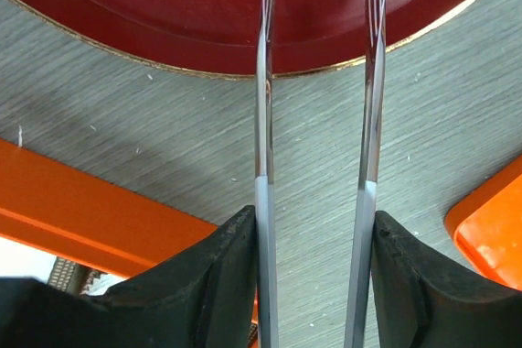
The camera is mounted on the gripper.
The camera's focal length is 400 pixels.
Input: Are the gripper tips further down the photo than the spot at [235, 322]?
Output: No.
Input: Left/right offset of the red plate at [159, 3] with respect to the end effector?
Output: 7 cm to the left or so.
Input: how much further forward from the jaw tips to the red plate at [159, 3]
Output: 9 cm forward.
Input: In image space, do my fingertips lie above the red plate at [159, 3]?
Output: No.
